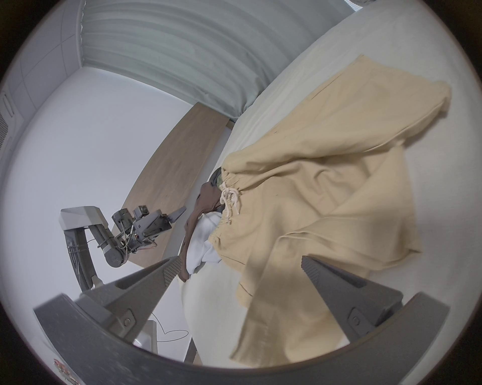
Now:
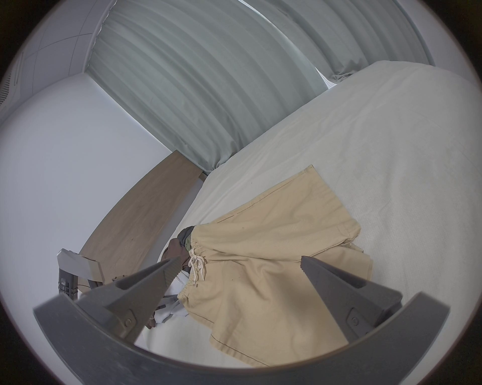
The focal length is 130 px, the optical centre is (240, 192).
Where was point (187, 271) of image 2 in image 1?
[220, 210]
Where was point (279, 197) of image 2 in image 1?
[330, 93]
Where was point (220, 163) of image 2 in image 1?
[247, 105]
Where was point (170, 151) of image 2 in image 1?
[191, 105]
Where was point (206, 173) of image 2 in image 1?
[234, 120]
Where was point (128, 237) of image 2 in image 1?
[162, 194]
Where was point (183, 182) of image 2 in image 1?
[211, 132]
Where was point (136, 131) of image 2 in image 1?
[152, 95]
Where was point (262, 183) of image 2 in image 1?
[302, 93]
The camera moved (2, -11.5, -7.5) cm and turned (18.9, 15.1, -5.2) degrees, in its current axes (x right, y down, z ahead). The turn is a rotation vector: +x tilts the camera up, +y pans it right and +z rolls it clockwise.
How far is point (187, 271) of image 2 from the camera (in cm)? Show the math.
Match in image 1: (220, 210)
Lens distortion: too large to triangulate
Depth ~ 41.4 cm
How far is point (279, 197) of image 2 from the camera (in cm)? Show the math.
Match in image 1: (330, 93)
Lens distortion: too large to triangulate
Depth ~ 34.3 cm
